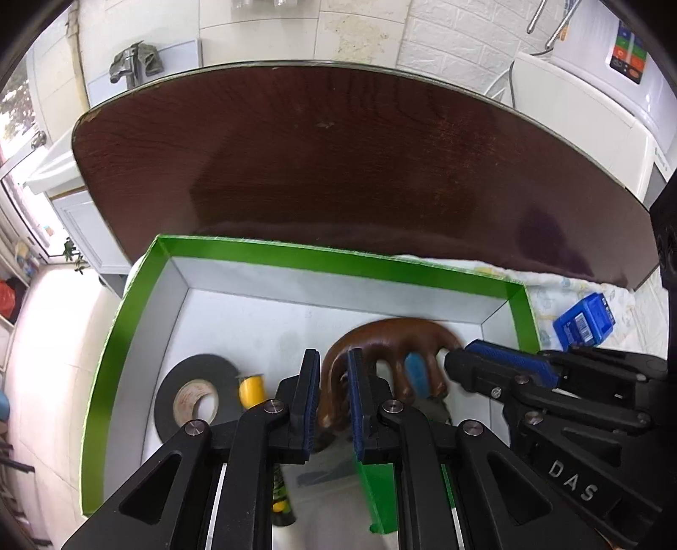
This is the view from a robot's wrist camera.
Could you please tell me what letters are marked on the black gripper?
DAS
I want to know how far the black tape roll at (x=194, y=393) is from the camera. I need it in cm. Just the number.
14.5
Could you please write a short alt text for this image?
A black gripper reaches into an open box with a green rim that holds a roll of tape, a brown pronged object and other items.
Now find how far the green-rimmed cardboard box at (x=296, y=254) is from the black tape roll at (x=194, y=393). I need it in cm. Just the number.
11.6
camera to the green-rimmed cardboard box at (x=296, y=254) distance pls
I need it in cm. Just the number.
16.0
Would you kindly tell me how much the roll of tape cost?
I'm sorry, but I can't tell the price of the tape from the photo.
